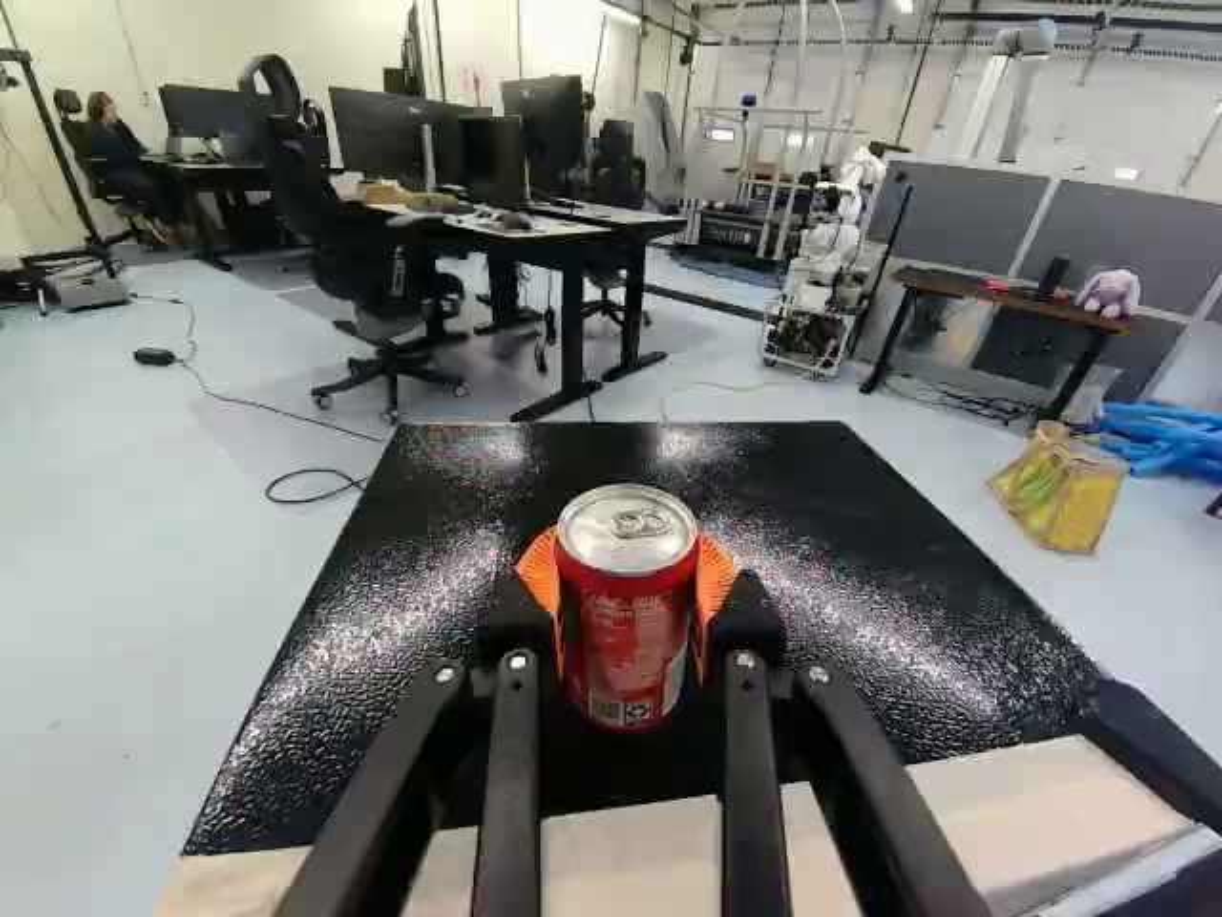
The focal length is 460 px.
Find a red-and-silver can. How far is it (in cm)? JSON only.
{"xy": [625, 535], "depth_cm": 16.9}
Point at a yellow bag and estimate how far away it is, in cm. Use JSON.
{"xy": [1062, 486], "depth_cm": 159.9}
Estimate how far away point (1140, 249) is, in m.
2.199
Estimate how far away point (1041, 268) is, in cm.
245.8
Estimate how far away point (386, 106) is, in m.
2.035
